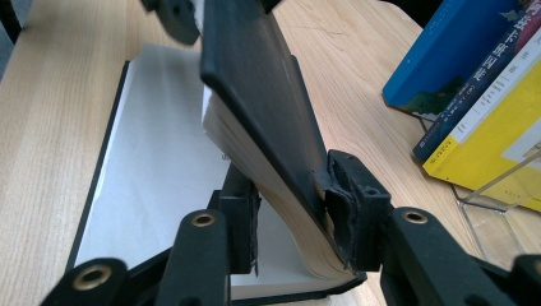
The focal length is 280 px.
how far apart the cover at (255, 77) and pixel (295, 195)
Taking depth into account, the cover at (255, 77) and pixel (295, 195) are 0.035 metres apart.

If you measured from the camera, would pixel (481, 114) or the cover at (255, 77) be closer?
When pixel (481, 114) and the cover at (255, 77) are compared by distance to the camera, the closer is the cover at (255, 77).

Which is farther away in this picture, pixel (449, 157) or pixel (82, 179)?
When pixel (449, 157) and pixel (82, 179) are compared by camera distance, the farther is pixel (449, 157).

In this picture, how far from the camera is pixel (489, 43)?
The distance from the camera to pixel (489, 43) is 0.255 metres.

